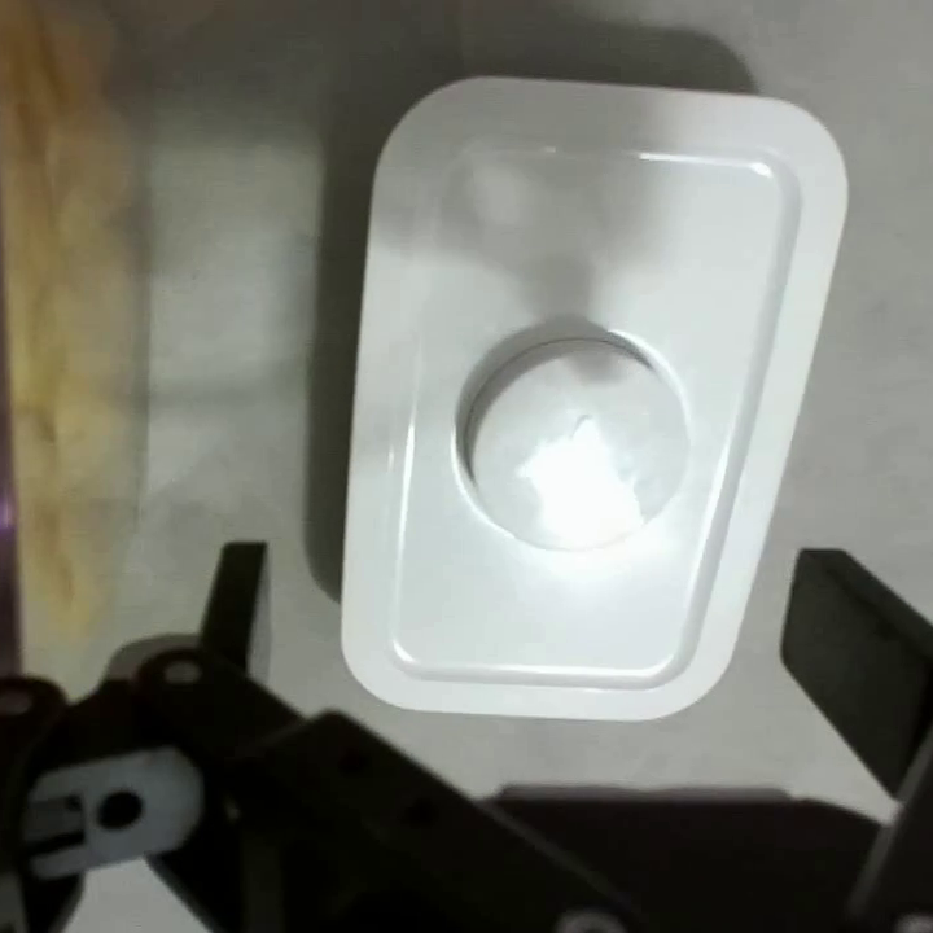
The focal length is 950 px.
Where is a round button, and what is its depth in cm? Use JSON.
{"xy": [574, 425], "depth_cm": 23.3}
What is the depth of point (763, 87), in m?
0.226
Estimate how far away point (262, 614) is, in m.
0.134
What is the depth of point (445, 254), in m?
0.231
